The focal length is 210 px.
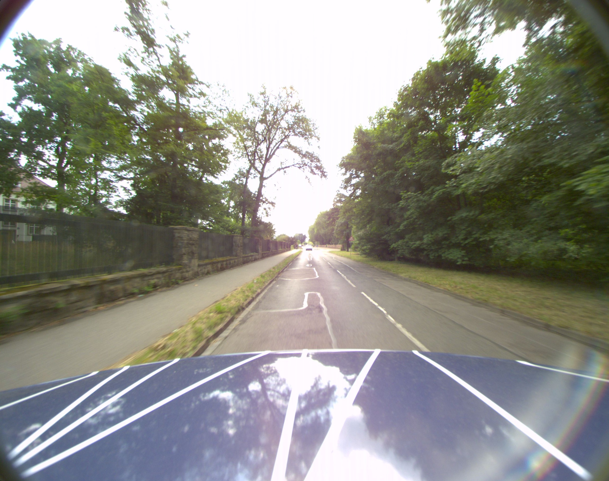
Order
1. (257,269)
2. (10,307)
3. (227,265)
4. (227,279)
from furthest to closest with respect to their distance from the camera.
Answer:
(257,269) → (227,265) → (227,279) → (10,307)

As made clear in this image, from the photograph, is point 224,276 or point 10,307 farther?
point 224,276

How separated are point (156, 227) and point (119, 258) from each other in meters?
8.66

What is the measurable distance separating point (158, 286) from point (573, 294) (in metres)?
13.8

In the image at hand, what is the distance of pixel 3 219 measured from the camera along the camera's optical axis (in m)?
3.36

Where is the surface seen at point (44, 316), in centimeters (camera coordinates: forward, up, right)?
(368, -127, -451)

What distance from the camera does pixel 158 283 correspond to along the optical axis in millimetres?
6598

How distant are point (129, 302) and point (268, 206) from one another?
2619 centimetres

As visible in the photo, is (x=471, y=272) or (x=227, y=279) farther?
(x=471, y=272)

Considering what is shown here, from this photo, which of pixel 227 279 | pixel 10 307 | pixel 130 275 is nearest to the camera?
pixel 10 307

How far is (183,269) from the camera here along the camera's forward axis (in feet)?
25.4

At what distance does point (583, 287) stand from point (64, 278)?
16.2 metres

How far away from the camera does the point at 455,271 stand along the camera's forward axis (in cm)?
1334

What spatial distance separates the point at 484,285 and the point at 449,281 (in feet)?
3.98

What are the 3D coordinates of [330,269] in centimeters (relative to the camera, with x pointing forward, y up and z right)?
(1537, -190, 181)

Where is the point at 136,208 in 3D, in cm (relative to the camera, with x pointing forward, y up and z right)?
(1230, 196, -970)

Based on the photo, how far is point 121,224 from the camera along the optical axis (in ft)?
39.0

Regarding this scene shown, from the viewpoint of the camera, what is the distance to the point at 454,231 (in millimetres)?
13694

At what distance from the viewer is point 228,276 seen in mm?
10409

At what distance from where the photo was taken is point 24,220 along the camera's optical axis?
3628 mm

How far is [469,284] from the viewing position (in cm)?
894

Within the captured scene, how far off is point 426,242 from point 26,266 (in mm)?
13953

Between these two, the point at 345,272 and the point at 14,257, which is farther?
the point at 345,272
